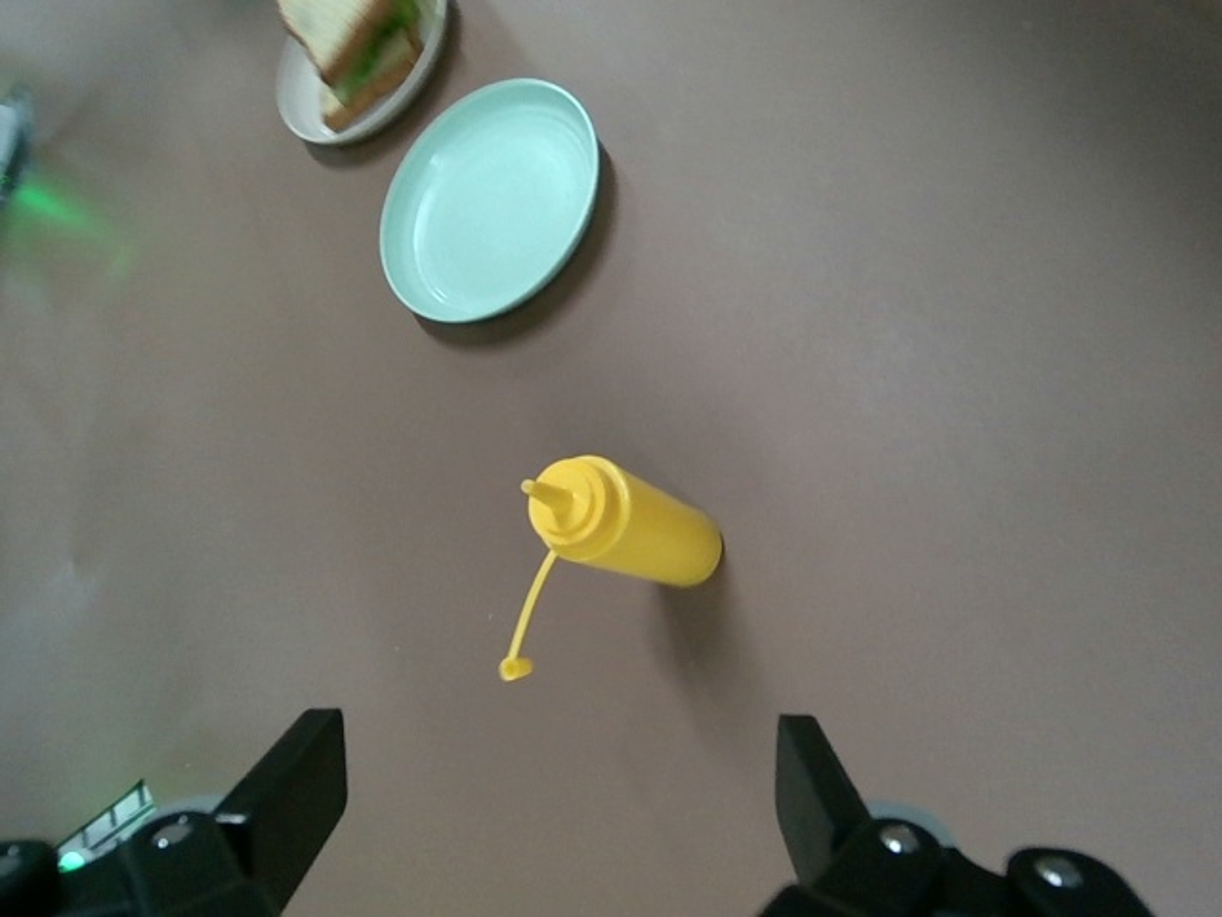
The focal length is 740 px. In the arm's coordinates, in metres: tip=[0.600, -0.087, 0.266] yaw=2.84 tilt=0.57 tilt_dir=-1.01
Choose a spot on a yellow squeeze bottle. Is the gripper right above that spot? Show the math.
Yellow squeeze bottle: pixel (596, 516)
Going straight down, the gripper lands at: (810, 677)
Offset right in the picture: about -0.055 m
Offset up in the picture: about 0.071 m
Picture right, in the arm's axes = (cos(yaw), sin(yaw)) = (cos(2.84), sin(2.84)) = (-0.955, 0.297)
Picture up, in the arm's axes = (-sin(yaw), cos(yaw)) = (-0.297, -0.955)
Move = offset right * picture right + offset up * picture up = -0.055 * (-0.955, 0.297) + 0.071 * (-0.297, -0.955) = (0.031, -0.084) m
New position = tip + move = (0.600, -0.087) + (0.031, -0.084) = (0.631, -0.171) m
Distance to move = sqrt(0.031^2 + (-0.084)^2) = 0.090 m
Lined up (within 0.02 m)? 0.090 >= 0.02, so no
